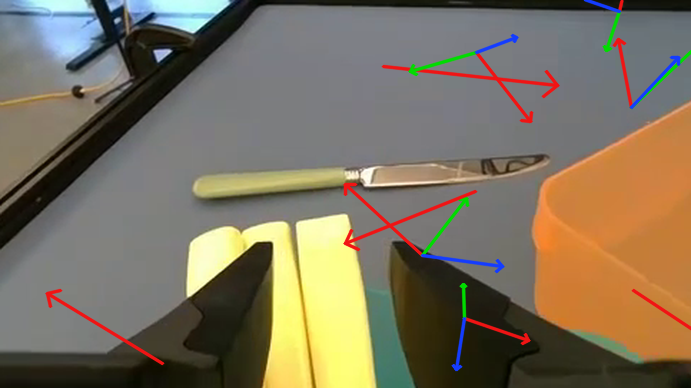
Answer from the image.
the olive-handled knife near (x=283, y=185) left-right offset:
Left: 1.3 cm
